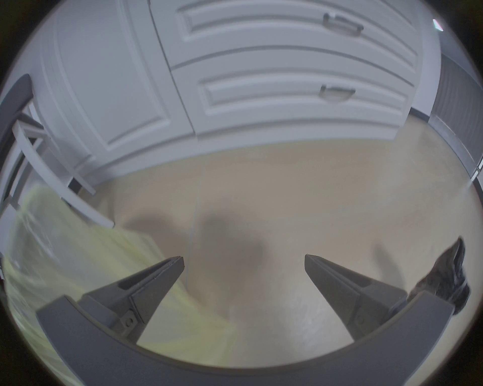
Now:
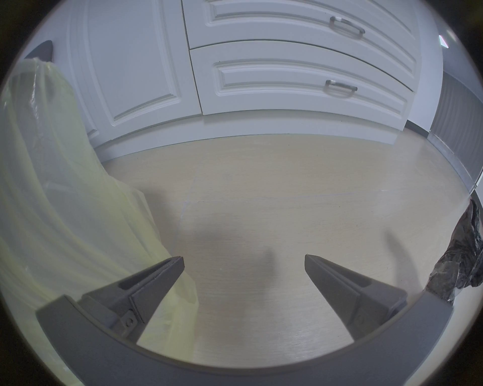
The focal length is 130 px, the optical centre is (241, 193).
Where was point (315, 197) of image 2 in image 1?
[307, 220]
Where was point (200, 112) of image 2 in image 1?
[192, 131]
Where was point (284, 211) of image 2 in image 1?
[278, 237]
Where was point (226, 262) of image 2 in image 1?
[231, 284]
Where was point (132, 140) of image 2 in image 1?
[130, 161]
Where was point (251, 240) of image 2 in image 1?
[250, 266]
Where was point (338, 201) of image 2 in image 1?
[330, 221]
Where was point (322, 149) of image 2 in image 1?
[318, 159]
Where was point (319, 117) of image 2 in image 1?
[315, 123]
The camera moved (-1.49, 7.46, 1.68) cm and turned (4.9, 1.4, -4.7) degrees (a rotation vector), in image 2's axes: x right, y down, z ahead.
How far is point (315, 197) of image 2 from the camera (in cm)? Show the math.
Same point in image 1: (307, 220)
Lens distortion: too large to triangulate
Estimated depth ≈ 21.4 cm
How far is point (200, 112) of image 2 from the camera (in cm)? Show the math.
Same point in image 1: (192, 131)
Lens distortion: too large to triangulate
Estimated depth ≈ 32.8 cm
